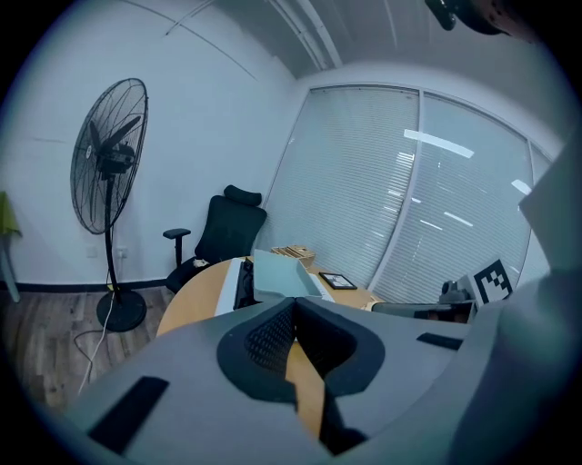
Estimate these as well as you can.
Order the pan seen at <278, 276> and pixel <260, 244> by distance to the camera: which is closest? Tell me briefly.
=> Closer: the pan seen at <278, 276>
Order pixel <299, 190> and pixel <388, 253> by distance to the camera: which is closest? Tell me briefly.
=> Closer: pixel <388, 253>
Order pixel <323, 226> and pixel <271, 264> by distance to the camera: which is closest? Tell me briefly.
=> Closer: pixel <271, 264>
Order pixel <191, 267> and pixel <304, 198> by distance to the camera: which is closest? Tell me briefly.
=> Closer: pixel <191, 267>
Give an estimate of the distance between pixel <260, 244> and pixel <191, 267>. Tell me briefly.
=> They're about 60.2 cm apart.
